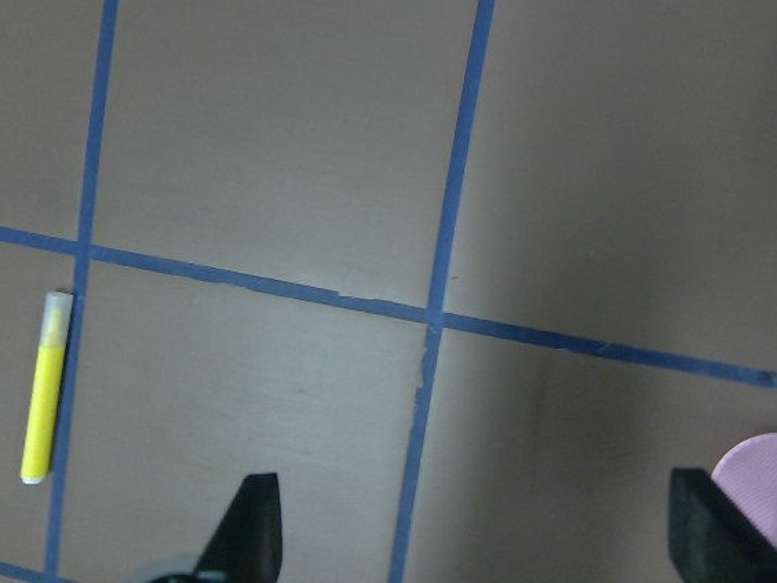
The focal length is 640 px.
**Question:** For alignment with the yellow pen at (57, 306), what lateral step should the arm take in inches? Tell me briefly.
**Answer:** Approximately 10.2 inches left.

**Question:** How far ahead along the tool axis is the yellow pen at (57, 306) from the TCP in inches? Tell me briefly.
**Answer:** Roughly 10.5 inches.

